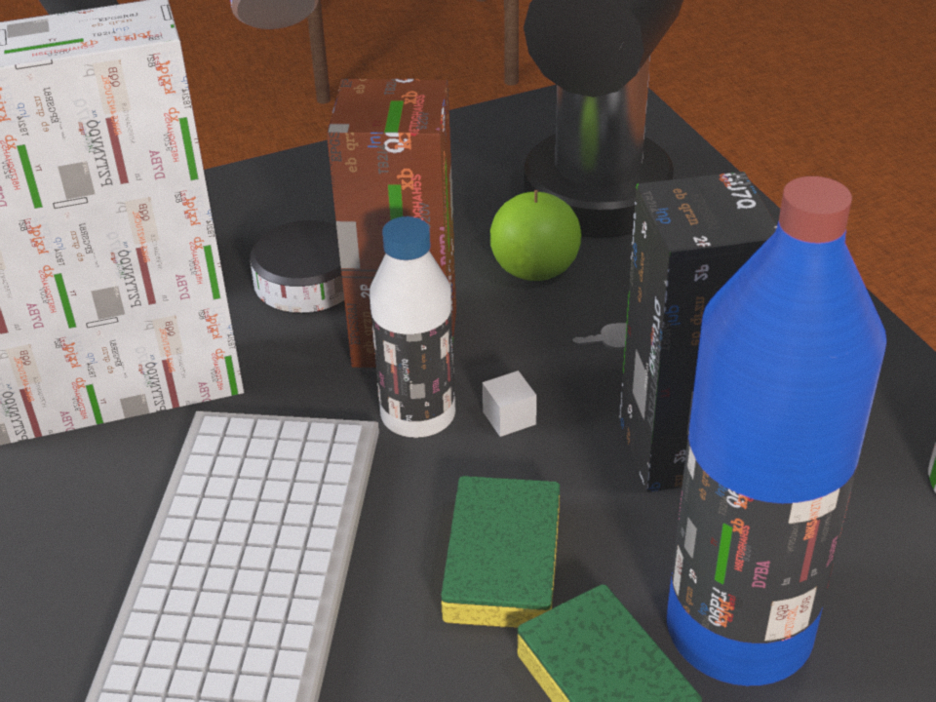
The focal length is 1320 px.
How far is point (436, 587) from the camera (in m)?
0.824
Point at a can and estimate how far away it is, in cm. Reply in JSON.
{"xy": [298, 267], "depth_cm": 101.9}
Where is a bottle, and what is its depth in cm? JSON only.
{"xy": [412, 332], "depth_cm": 86.3}
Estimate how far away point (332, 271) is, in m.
1.016
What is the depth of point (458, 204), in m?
1.141
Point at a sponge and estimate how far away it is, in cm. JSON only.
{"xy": [501, 552], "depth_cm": 81.1}
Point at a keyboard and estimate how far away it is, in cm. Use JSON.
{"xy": [243, 564], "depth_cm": 82.0}
